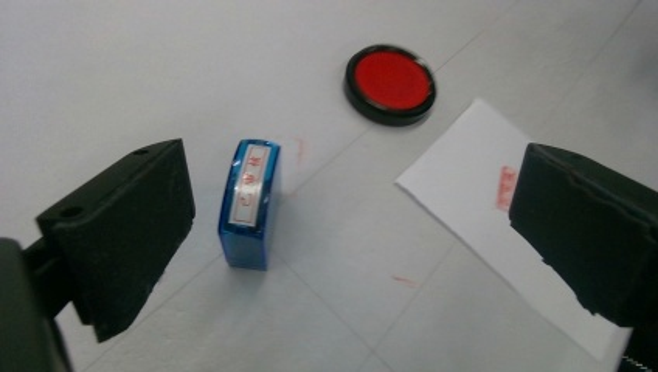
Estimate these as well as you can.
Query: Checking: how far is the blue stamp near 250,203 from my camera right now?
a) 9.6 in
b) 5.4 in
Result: b
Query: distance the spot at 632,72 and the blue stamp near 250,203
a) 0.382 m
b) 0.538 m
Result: a
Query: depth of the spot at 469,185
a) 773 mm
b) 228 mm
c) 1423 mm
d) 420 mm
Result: b
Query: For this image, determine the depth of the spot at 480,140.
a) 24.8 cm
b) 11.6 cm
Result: a
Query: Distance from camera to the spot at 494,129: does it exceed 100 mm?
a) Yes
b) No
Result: a
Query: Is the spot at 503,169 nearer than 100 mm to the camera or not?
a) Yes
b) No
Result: b
